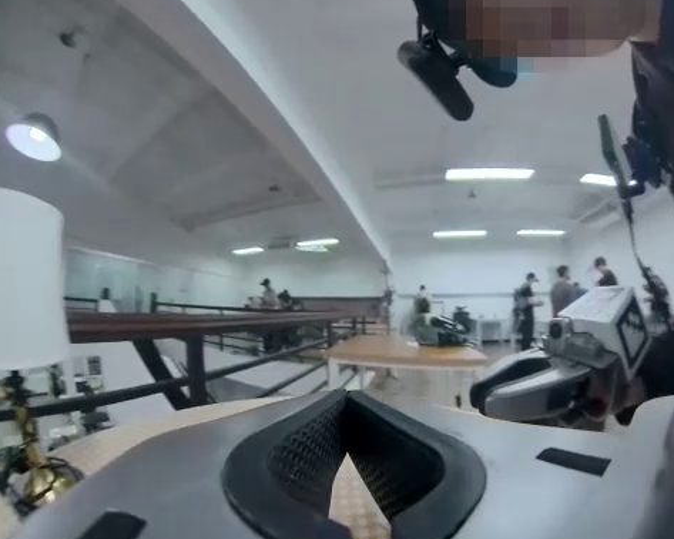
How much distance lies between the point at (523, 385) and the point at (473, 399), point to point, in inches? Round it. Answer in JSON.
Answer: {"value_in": 2}
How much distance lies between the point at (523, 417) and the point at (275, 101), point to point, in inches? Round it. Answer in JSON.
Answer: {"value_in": 57}
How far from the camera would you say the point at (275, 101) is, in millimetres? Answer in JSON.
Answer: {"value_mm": 997}
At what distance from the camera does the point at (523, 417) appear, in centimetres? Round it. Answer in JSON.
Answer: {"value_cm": 12}
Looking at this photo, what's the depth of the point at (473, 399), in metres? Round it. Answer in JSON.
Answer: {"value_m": 0.17}
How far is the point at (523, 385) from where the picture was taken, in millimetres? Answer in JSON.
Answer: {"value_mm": 130}
